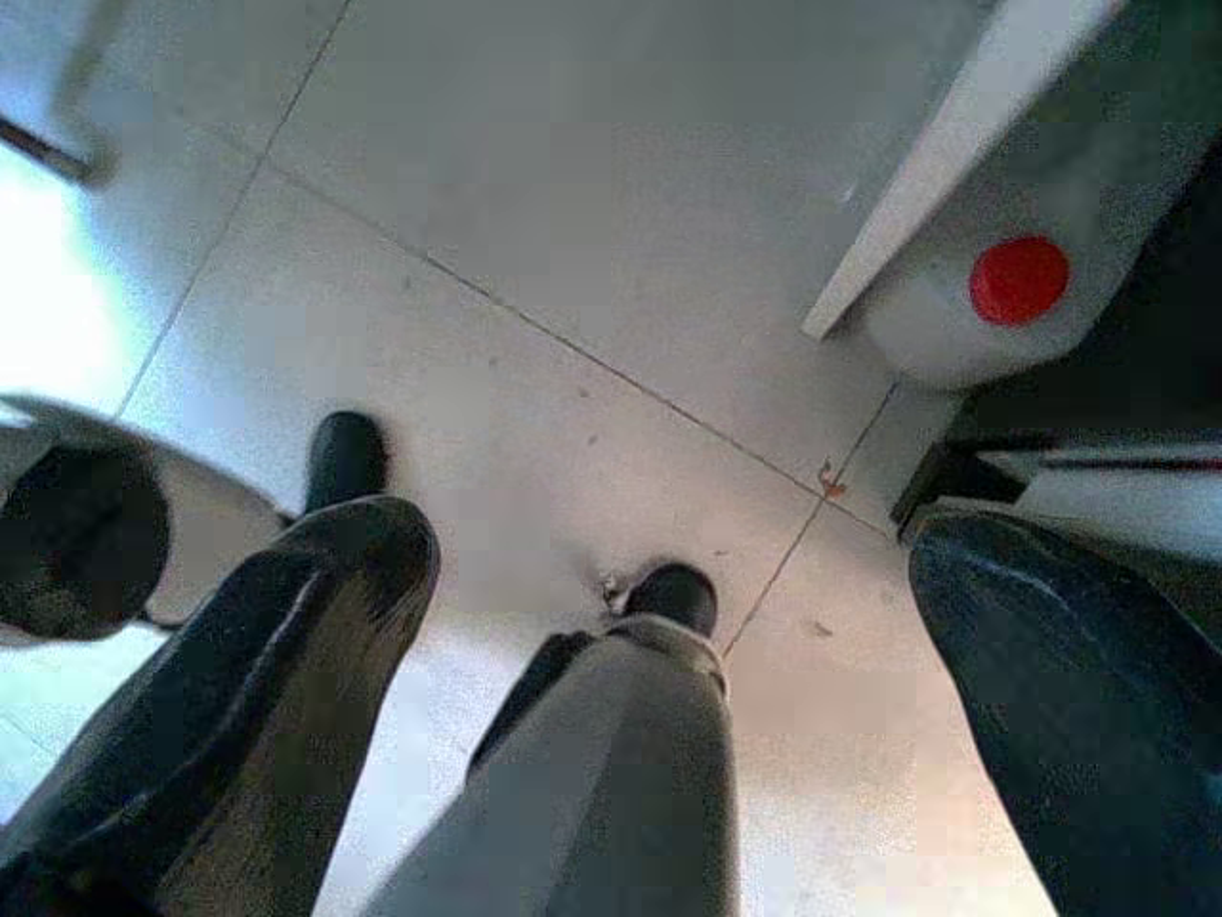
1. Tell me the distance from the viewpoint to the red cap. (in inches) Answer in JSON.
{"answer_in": 17.5}
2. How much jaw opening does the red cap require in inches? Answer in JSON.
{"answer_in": 2.2}
